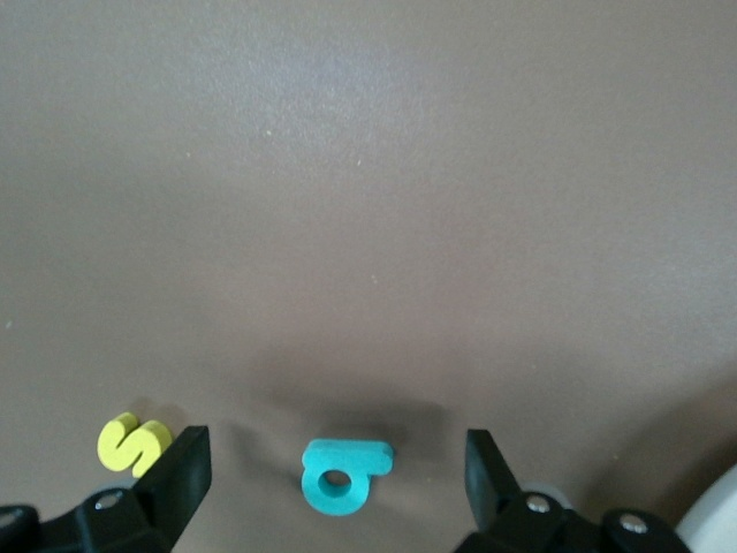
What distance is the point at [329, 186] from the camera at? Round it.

16 centimetres.

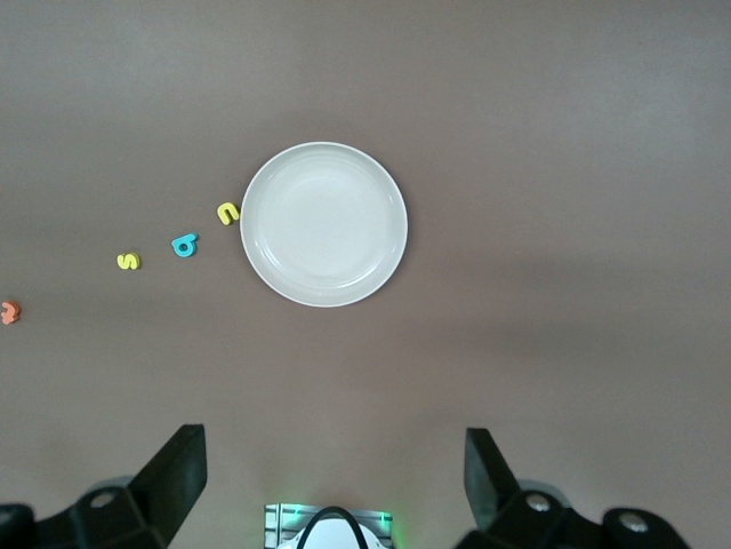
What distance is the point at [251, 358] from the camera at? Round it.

61 centimetres.

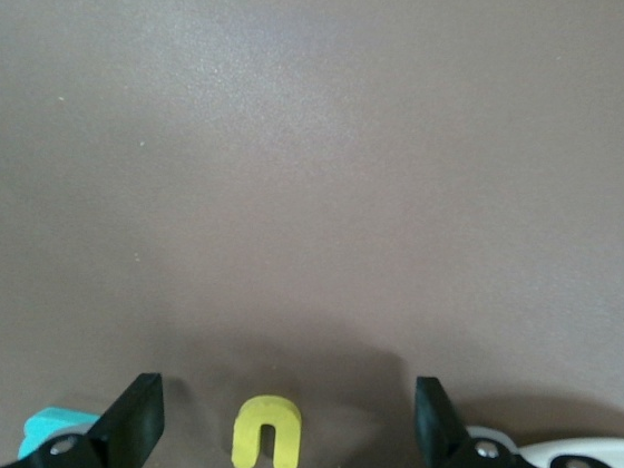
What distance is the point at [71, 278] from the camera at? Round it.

16 centimetres.

